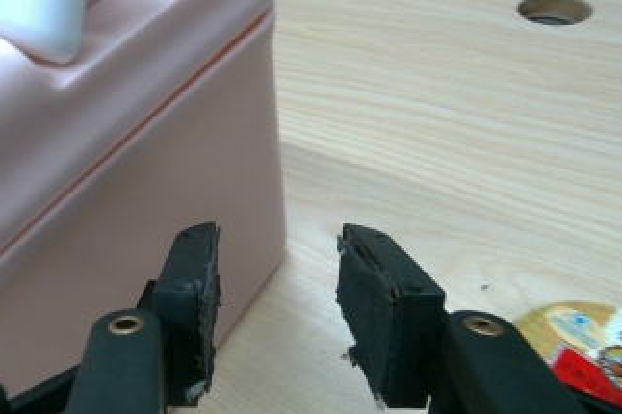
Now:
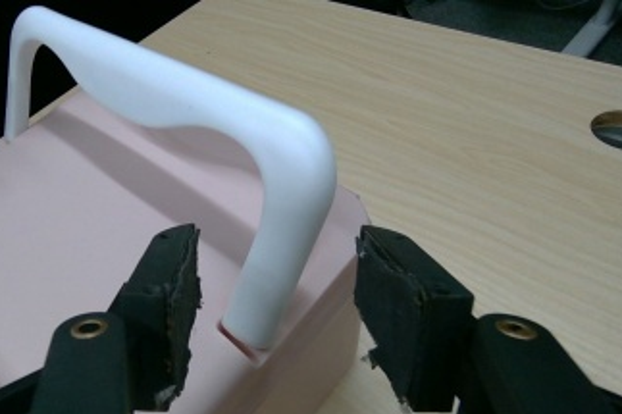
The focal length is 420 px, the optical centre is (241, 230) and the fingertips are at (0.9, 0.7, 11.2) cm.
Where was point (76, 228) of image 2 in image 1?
out of view
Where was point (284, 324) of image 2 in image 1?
[104, 33]
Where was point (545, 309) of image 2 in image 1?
[501, 175]
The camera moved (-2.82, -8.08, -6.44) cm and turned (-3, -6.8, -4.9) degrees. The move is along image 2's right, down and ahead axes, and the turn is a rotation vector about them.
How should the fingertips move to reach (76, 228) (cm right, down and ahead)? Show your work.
In image 1: out of view, so can't triangulate
Depth ≈ 18.8 cm
Right of the camera = (x - centre x) * depth / focal length = (76 - 241) * 18.8 / 420 = -7.4 cm
Down from the camera = (y - centre y) * depth / focal length = (228 - 230) * 18.8 / 420 = -0.1 cm
From the fingertips = (right, down, depth) - fingertips = (-7.4, -0.1, 18.8) - (0.9, 0.7, 11.2) = (-8.3, -0.8, 7.6) cm
Between the fingers? no
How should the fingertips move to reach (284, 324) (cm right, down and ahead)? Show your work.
In image 1: (104, 33)
Lens distortion: small
With the camera's turn undone = (104, 33) rotated by (3, 6.8, 4.9) degrees = (172, 3)
Shift in y = 3 - 324 = -321 px
Pixels from centre = 3 - 230 = -227 px
Depth = (focal length * move down - pixels from centre * move ahead) / shift = (420 * (-8.08) - (-227) * (-6.44)) / (-321) = (-3393.6 - 1461.88) / (-321) = -4855.48 / (-321) = 15.1 cm
Right of the camera = (x - centre x) * depth / focal length = (284 - 241) * 15.1 / 420 = 1.5 cm
Down from the camera = (y - centre y) * depth / focal length = (324 - 230) * 15.1 / 420 = 3.4 cm
From the fingertips = (right, down, depth) - fingertips = (1.5, 3.4, 15.1) - (0.9, 0.7, 11.2) = (0.6, 2.7, 3.9) cm
Between the fingers? no
